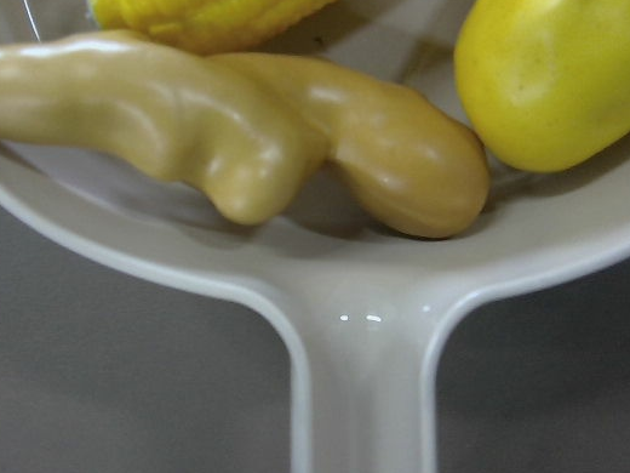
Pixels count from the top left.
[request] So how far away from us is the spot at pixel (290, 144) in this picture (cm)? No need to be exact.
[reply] 13 cm
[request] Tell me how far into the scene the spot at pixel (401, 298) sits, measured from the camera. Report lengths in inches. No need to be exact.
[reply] 5 in
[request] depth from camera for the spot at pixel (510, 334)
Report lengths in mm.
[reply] 222 mm
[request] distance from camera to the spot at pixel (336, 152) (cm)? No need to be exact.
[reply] 14 cm
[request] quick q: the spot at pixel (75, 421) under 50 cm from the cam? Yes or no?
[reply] yes
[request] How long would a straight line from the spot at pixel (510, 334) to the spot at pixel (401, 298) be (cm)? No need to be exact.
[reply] 11 cm
